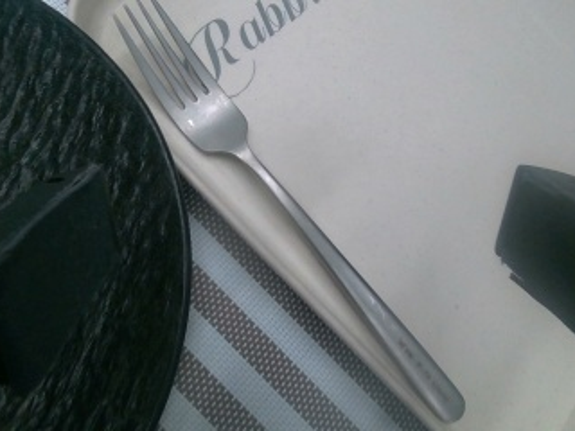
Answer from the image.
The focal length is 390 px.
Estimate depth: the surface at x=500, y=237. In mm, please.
89 millimetres

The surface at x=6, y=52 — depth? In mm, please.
127 millimetres

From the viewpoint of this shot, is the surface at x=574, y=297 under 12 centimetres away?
Yes

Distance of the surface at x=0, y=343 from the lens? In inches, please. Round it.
2 inches

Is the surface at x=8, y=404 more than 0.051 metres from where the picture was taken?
Yes

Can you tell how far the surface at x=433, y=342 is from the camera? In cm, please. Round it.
16 centimetres

